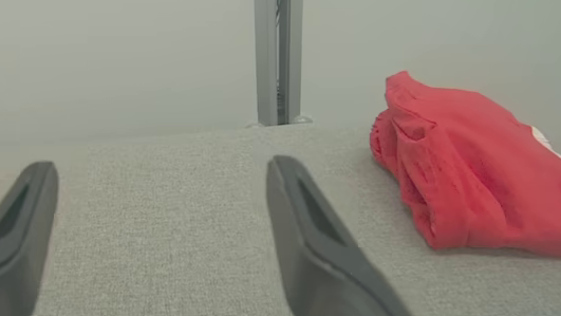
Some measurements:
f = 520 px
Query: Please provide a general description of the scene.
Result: A bundle of red fabric lies on a grey, textured surface at the right side of the view. Two dark grey gripper fingers extend into the foreground, and a vertical metal post stands in front of or against a pale backdrop.
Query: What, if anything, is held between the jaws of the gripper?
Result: Nothing; the jaws are empty.
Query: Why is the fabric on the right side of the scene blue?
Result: It is not blue; it is red.
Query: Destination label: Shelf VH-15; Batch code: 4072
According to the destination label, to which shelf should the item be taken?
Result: The item should be taken to Shelf VH-15.
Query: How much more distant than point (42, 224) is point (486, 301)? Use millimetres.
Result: approx. 233 millimetres
